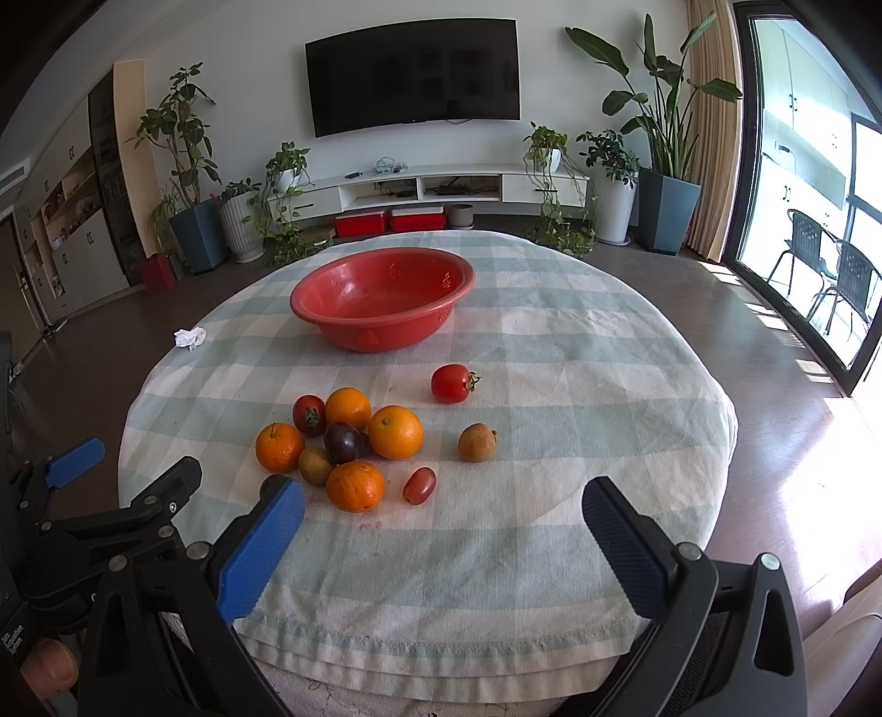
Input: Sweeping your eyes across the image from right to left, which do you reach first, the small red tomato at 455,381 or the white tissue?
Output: The small red tomato
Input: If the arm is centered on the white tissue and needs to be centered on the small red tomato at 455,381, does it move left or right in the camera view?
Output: Right
